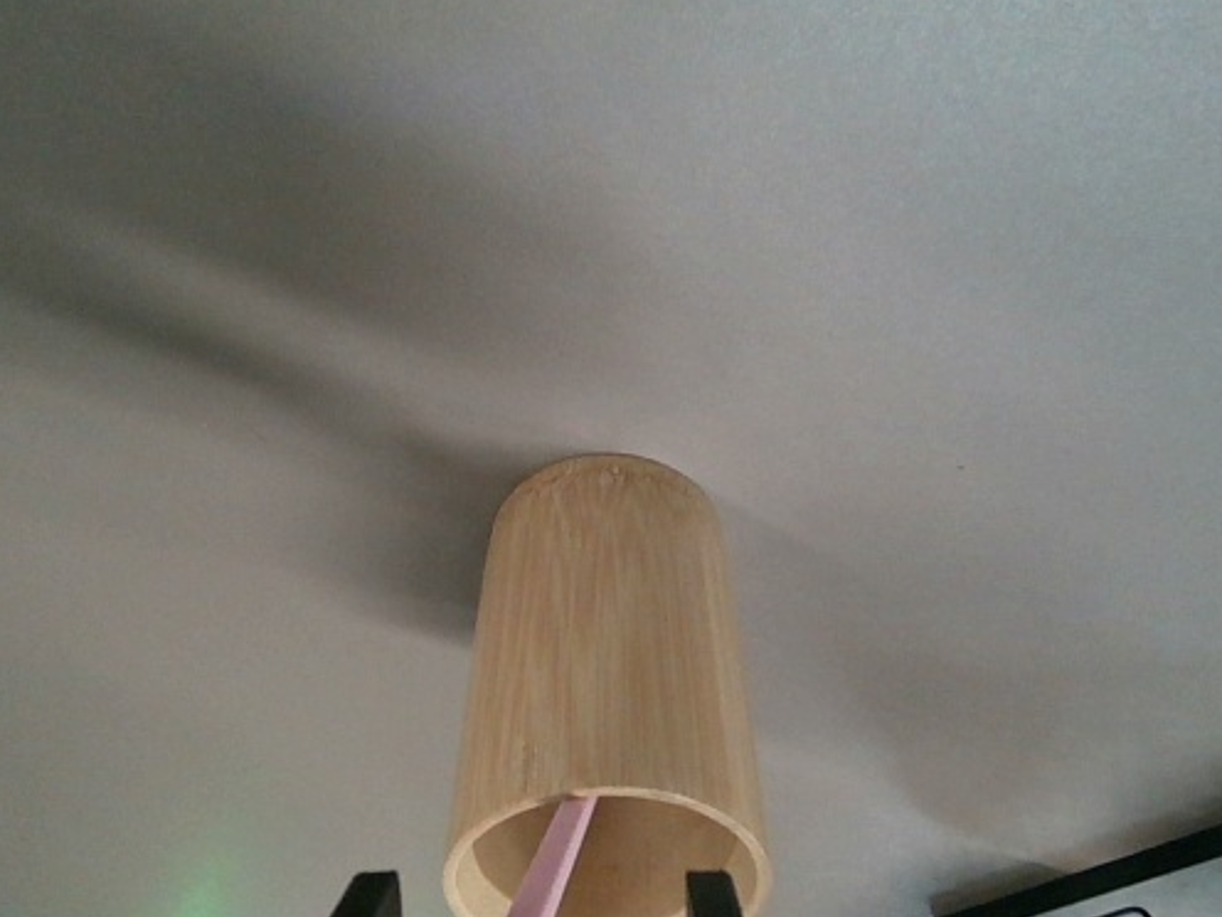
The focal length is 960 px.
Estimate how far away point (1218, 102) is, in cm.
22.6
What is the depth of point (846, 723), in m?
0.38
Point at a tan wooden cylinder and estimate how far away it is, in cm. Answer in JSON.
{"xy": [609, 696], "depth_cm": 22.9}
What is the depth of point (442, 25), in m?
0.21
